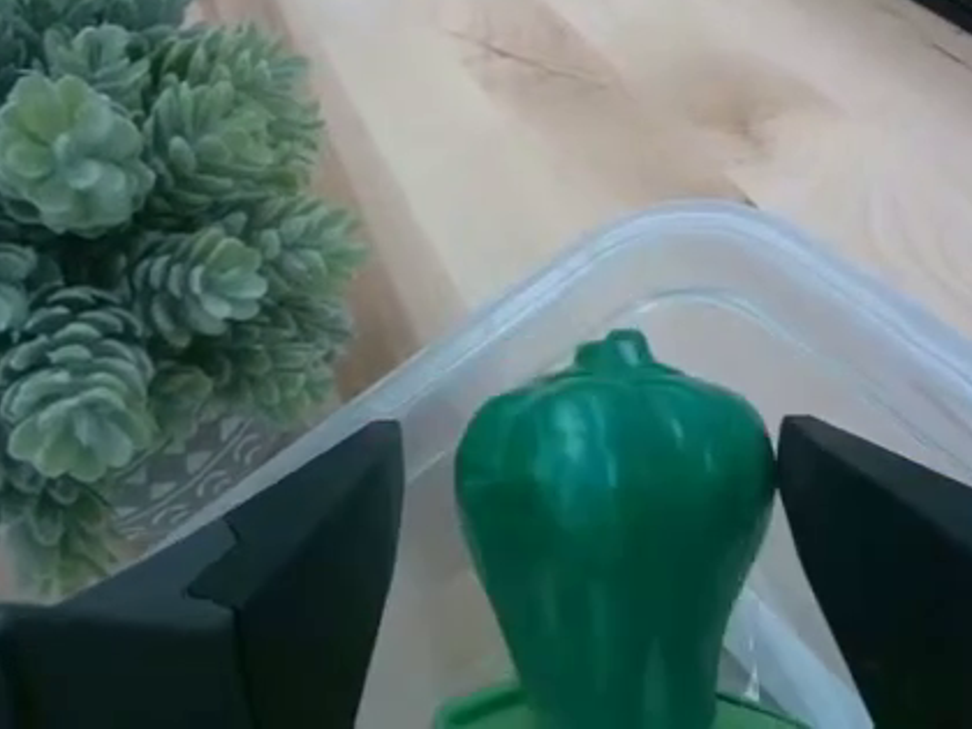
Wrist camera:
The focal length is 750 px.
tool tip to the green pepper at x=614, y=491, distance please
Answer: ~0.017 m
